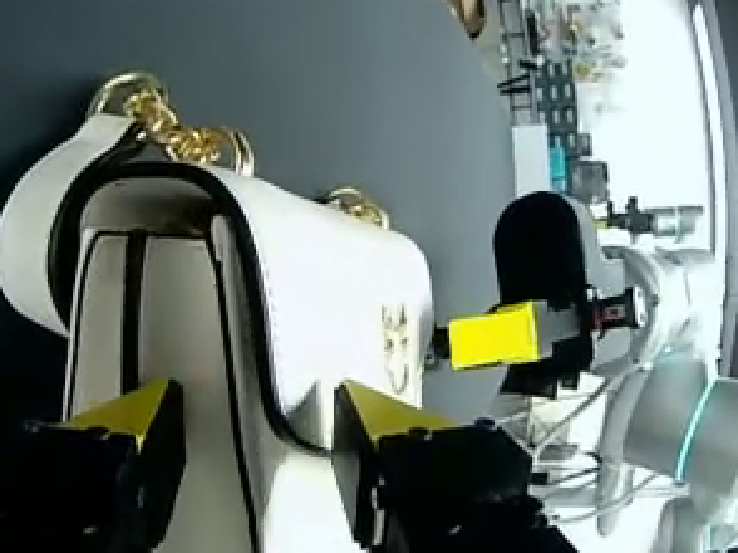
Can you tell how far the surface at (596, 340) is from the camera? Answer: 30.8 centimeters
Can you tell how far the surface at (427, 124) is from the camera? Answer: 52.5 centimeters
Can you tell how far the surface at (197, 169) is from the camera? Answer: 10.5 centimeters
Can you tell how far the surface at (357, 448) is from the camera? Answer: 9.9 centimeters
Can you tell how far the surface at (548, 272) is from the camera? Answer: 34.8 centimeters
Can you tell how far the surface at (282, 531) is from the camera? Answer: 10.7 centimeters
